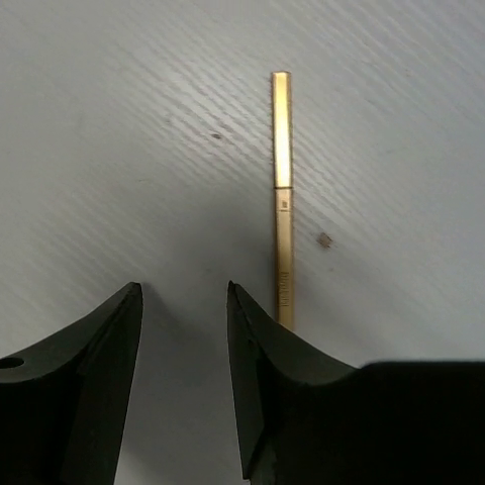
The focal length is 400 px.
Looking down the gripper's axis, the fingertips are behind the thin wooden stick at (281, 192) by 2.5 cm.
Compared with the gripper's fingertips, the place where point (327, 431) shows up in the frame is lower.
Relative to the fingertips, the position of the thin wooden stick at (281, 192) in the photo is higher.
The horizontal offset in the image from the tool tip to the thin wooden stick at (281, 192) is 3.5 cm to the right.
